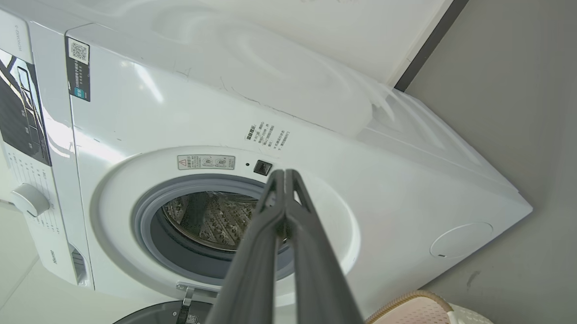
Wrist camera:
quick check: the point at <490, 153> or the point at <84, 250> closer to cam?
=> point at <84, 250>
Does the point at <224, 43> lie farther from the camera than the point at <164, 241>? Answer yes or no.
=> no
camera to the point at <478, 236> distance pls
(in millimeters) Just the number.
=> 442
Is the point at <275, 108> nearer than 600 millimeters to the camera or not? Answer yes or no.
=> yes
Please tell me the depth of the point at <354, 251> as seen from the camera. (in millimeters) Just the number.
=> 461
Measure the straight-line distance from the point at <354, 251> to the point at <490, 153>. (in millimeters) Just the number.
=> 380
What's the length of the vector from the point at <164, 241> to the point at <478, 236>? (in millimeters) Just the number.
=> 612
